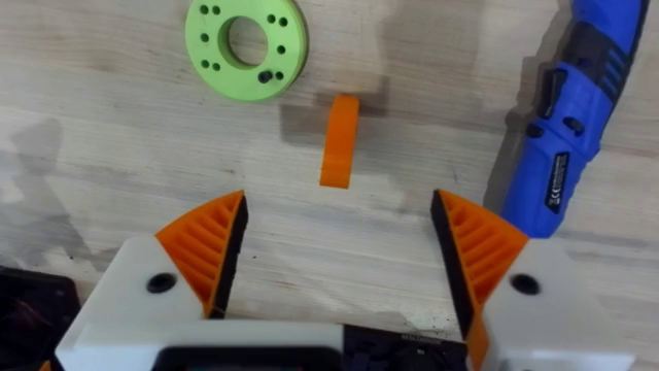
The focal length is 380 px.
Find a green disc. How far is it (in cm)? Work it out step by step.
Position in the image: (245, 81)
Edge pixels: (187, 50), (306, 50)
Apparent span = 306 - 187 = 119 px
Actual span ≈ 8.9 cm
Depth = focal length * actual span / apparent span = 380 * 8.9 / 119 = 28.4 cm
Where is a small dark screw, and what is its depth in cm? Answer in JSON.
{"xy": [525, 283], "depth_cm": 9.9}
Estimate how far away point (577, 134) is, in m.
0.265
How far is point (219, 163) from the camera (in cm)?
34.4
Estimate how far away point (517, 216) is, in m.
0.301
